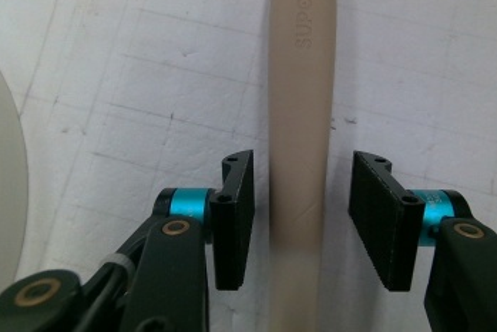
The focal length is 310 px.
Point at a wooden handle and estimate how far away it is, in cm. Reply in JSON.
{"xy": [304, 7], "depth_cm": 9.3}
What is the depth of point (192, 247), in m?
0.061
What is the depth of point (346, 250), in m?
0.108
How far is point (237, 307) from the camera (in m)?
0.105
